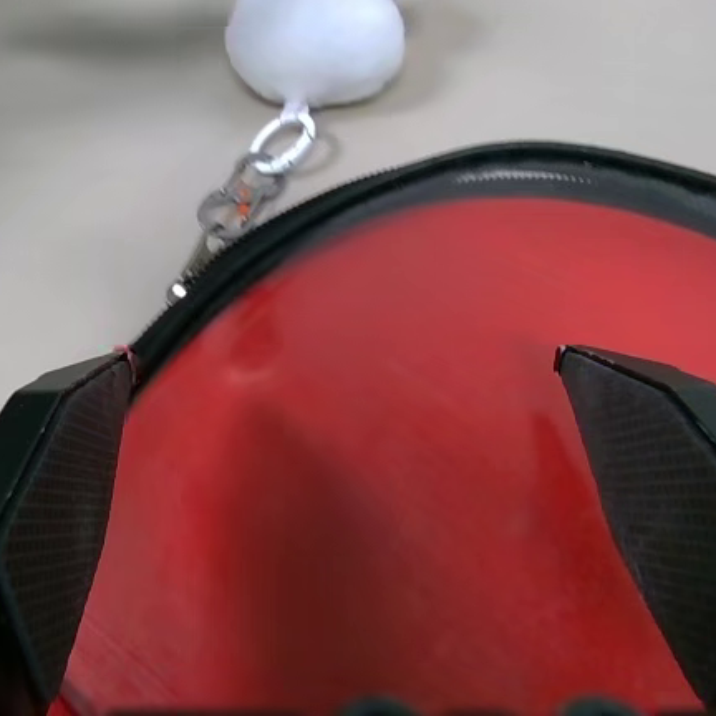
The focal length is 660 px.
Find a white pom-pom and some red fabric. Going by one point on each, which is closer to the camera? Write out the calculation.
White pom-pom: pixel (314, 37), depth: about 18.6 cm
Red fabric: pixel (358, 509), depth: about 11.1 cm
Depths: 11.1 < 18.6
Answer: red fabric
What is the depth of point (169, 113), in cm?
21.1
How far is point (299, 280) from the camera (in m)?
0.136
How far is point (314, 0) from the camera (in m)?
0.182
